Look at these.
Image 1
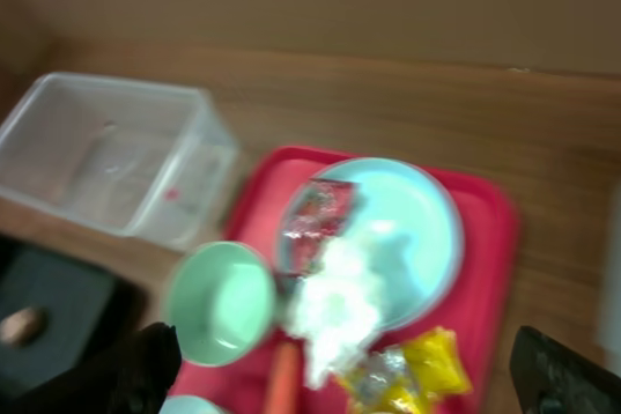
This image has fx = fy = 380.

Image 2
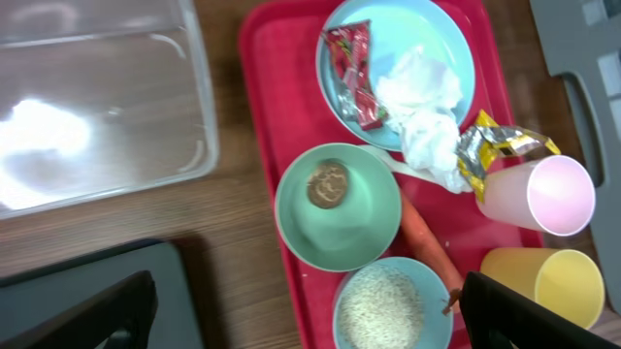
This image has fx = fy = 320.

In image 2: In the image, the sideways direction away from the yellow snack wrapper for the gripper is left.
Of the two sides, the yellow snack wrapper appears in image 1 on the right.
